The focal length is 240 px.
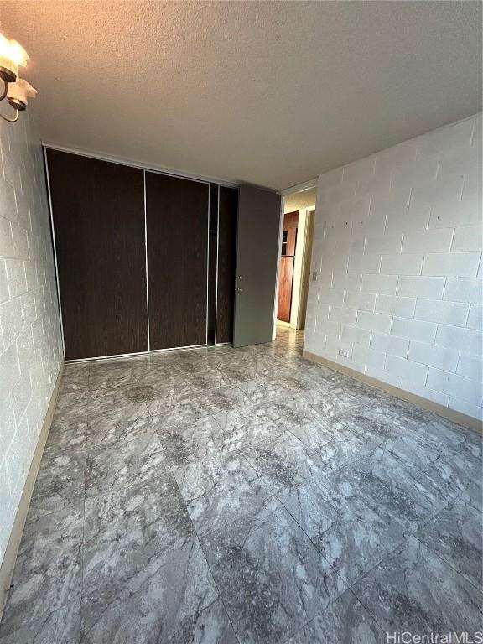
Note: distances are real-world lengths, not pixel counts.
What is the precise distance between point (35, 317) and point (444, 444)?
124 inches

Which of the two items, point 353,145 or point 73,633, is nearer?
point 73,633

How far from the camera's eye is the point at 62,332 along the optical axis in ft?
9.78

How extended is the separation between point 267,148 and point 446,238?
1894 mm

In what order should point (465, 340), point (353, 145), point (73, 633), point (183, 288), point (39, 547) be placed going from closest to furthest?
point (73, 633), point (39, 547), point (465, 340), point (353, 145), point (183, 288)

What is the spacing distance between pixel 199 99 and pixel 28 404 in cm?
238

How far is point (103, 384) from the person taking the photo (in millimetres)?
2578

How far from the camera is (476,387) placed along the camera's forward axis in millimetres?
1997

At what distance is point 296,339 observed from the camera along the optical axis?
15.3 ft

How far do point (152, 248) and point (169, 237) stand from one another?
0.29 m

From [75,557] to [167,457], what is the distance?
0.63m

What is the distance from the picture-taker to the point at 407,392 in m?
2.45

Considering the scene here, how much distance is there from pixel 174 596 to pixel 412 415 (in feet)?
7.23

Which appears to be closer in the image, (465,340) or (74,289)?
(465,340)

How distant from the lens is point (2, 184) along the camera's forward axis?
1241 millimetres

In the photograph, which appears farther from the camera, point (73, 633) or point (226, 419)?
point (226, 419)

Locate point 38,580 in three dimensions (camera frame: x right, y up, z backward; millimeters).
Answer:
(-788, -1007, -950)

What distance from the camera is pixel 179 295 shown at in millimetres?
3631

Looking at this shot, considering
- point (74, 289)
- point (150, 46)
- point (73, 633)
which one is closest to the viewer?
point (73, 633)

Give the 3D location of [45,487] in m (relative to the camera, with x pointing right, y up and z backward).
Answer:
(-1.09, -0.92, -1.36)

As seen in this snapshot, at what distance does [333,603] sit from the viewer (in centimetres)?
92

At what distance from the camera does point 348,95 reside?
68.1 inches

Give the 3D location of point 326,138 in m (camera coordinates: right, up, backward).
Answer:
(0.80, 1.73, -2.30)
